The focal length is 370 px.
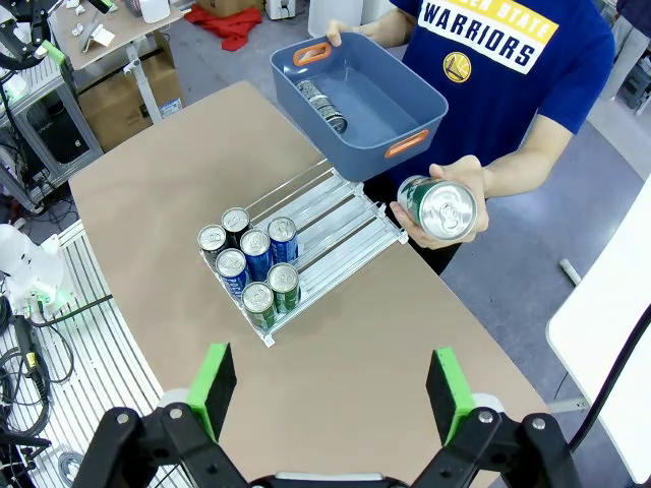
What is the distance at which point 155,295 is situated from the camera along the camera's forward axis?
0.711m

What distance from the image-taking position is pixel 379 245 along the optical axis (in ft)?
2.566

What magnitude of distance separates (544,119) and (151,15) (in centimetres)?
166.7

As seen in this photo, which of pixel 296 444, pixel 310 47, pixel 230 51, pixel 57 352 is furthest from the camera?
pixel 230 51

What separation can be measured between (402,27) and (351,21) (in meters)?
1.901

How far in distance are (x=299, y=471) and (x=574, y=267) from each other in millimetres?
2003

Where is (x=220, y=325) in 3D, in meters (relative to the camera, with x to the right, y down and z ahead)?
(-0.207, 0.139, 0.695)

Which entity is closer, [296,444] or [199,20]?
[296,444]

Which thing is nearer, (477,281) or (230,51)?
(477,281)

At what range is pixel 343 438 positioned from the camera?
61.8 centimetres

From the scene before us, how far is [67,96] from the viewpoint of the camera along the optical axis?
1.343 meters

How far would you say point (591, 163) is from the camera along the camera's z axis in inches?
86.78

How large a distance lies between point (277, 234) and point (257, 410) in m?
0.326

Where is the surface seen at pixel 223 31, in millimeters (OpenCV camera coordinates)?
(-780, -1720, 2366)

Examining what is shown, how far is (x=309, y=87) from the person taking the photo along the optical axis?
56.9 cm

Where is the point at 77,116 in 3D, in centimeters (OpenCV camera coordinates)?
(-126.6, -71.3, 147.9)

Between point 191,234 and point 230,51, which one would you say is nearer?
point 191,234

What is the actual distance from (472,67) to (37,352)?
121.2 cm

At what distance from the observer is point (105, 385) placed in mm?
739

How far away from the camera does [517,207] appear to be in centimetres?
195.8

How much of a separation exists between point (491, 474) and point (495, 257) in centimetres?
142.5

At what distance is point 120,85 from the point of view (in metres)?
1.655

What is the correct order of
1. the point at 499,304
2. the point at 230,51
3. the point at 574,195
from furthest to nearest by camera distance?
the point at 230,51 > the point at 574,195 > the point at 499,304
